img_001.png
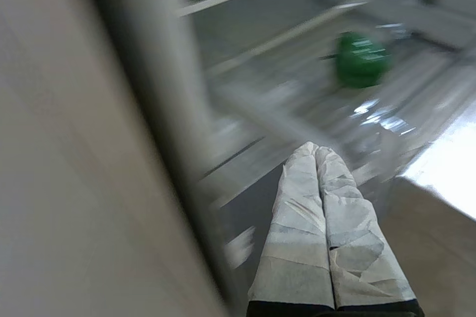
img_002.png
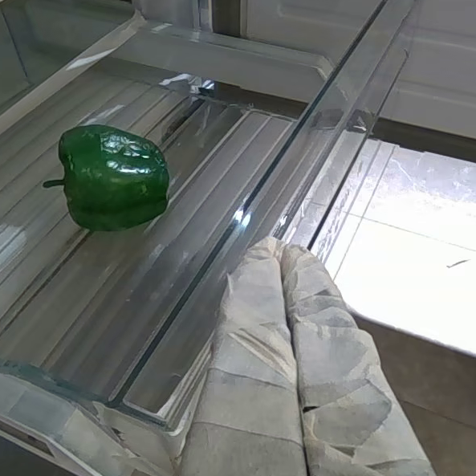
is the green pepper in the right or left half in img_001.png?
right
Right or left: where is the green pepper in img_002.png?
left
